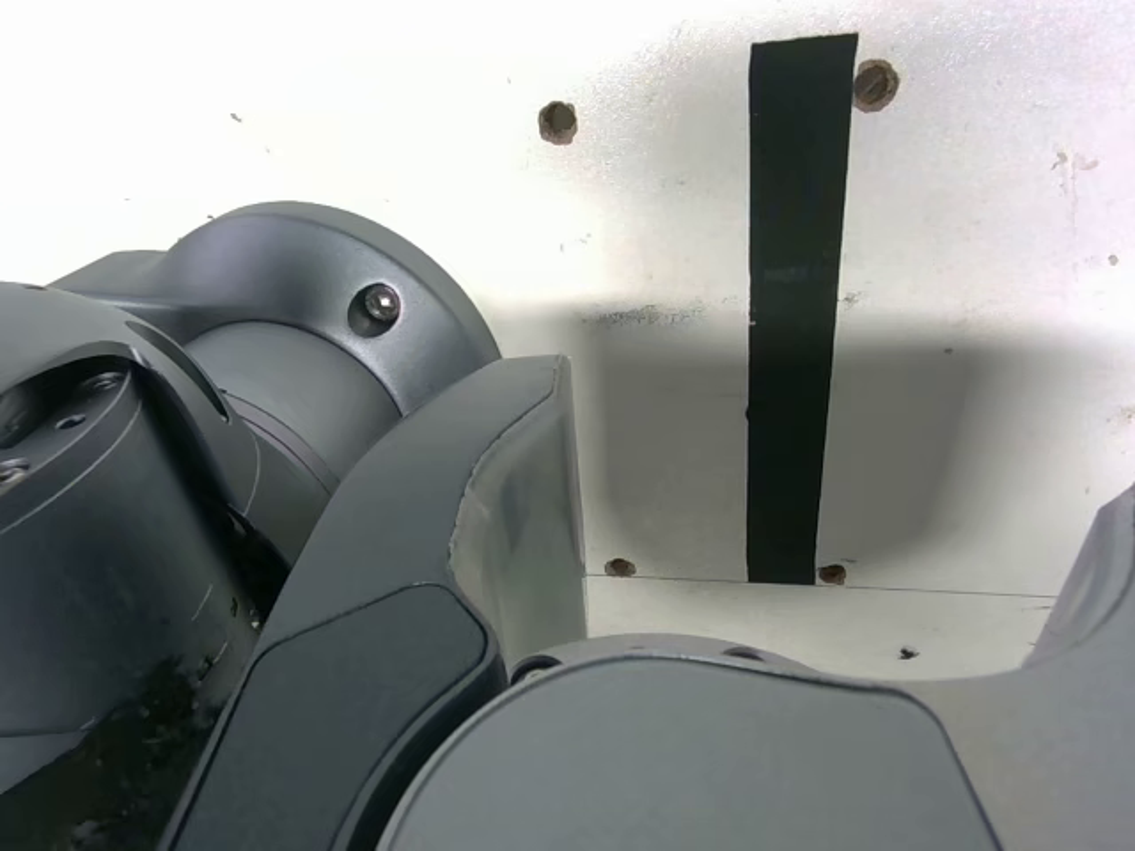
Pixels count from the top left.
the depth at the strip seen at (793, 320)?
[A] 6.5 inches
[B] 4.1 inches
A
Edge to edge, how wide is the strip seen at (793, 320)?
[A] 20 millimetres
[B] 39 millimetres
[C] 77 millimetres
A
